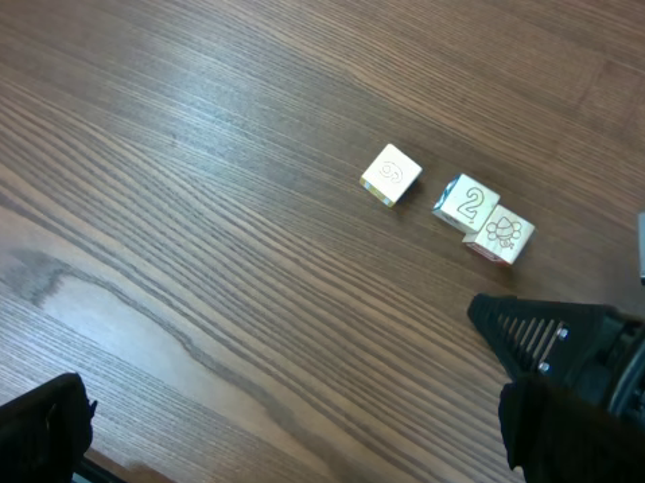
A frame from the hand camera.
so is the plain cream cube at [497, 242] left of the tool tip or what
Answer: nope
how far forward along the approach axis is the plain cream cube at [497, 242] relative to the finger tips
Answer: around 190 millimetres
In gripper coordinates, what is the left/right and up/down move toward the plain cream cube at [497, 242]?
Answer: 130 millimetres to the right; 56 millimetres down
